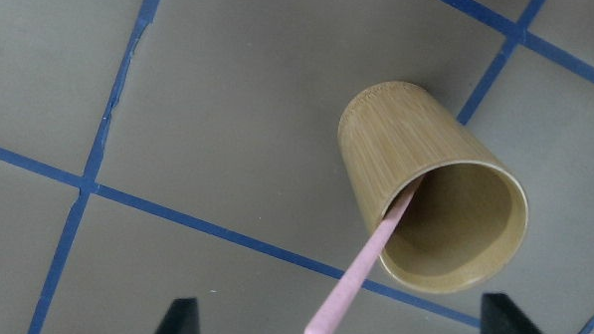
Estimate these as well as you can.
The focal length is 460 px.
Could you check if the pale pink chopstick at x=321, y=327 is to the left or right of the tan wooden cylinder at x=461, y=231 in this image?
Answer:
left
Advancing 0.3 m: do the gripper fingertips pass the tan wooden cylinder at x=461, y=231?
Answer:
yep
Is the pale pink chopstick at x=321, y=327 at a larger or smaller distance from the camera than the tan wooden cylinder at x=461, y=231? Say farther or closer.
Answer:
closer
